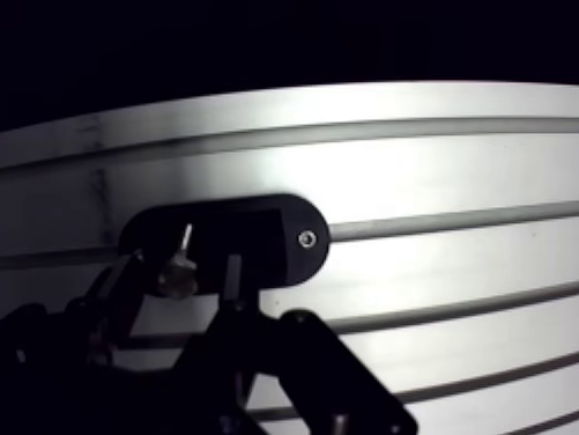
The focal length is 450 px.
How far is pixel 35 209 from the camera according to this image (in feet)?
0.694

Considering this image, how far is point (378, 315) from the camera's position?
0.233 meters

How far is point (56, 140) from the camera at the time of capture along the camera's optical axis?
8.19 inches

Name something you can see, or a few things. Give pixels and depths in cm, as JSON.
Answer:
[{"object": "black oval holder", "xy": [276, 237], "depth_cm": 20.7}]

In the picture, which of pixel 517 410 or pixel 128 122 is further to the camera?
pixel 517 410

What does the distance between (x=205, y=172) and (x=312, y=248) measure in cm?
6.4

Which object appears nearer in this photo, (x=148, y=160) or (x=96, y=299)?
(x=96, y=299)

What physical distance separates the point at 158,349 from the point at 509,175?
0.214 meters

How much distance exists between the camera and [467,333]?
23.2cm

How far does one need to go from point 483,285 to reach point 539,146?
85mm

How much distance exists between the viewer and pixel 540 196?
0.224m

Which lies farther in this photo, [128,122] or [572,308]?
[572,308]

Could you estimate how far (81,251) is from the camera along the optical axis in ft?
0.728

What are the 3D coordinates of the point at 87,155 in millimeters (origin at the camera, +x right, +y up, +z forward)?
(-106, 33, 214)

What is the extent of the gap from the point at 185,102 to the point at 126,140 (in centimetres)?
3.6

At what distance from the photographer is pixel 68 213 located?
21.3 cm

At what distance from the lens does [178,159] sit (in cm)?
21.3

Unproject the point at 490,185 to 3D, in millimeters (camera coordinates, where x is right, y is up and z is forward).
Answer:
(109, 18, 222)
